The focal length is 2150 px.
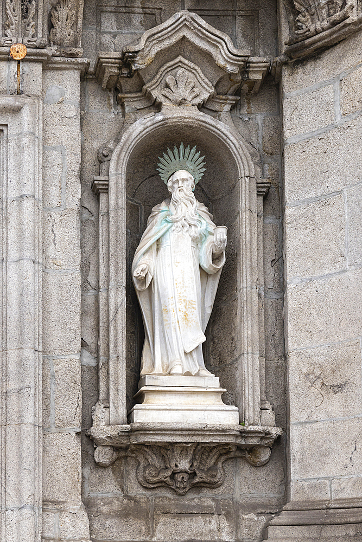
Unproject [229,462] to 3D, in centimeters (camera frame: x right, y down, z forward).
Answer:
(33, 129, 1445)

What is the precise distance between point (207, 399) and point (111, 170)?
191 cm

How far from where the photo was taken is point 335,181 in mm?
14555

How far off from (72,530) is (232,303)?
2389 mm

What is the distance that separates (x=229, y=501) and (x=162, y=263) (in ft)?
5.55

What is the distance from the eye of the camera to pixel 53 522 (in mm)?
13461

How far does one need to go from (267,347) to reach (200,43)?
7.38 ft

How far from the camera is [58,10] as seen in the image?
1520 centimetres

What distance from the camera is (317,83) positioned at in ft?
49.6

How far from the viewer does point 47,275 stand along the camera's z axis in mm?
14328

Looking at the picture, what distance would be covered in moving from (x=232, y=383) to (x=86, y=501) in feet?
4.81

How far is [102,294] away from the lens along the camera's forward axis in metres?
14.6

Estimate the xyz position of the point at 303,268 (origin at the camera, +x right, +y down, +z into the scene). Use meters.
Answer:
(0.83, -0.02, 14.54)

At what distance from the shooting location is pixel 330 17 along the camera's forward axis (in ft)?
49.0

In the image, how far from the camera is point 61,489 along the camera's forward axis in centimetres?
1366

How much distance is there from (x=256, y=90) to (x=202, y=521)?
11.3 ft

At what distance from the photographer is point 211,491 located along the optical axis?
1436 cm

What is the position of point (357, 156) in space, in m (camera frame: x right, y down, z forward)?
(1.19, -0.77, 14.41)
